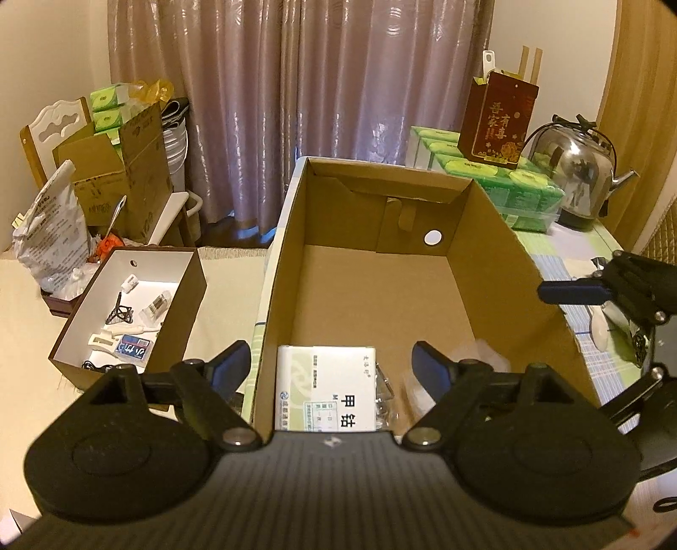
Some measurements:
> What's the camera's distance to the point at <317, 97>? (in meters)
1.321 meters.
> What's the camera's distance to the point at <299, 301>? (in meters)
0.360 meters.
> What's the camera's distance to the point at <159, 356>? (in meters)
0.483 meters.
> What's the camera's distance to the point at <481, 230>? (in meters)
0.340 meters.
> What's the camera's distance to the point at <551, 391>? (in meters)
0.073 meters.
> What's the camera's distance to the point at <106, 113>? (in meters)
0.839 meters.
